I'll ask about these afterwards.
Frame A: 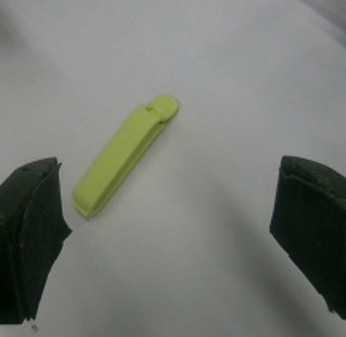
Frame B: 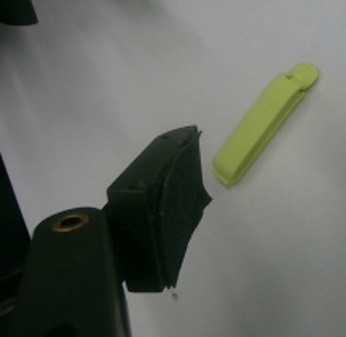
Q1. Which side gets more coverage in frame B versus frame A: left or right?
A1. left

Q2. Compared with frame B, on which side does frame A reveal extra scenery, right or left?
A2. right

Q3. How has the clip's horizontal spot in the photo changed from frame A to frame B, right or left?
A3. right

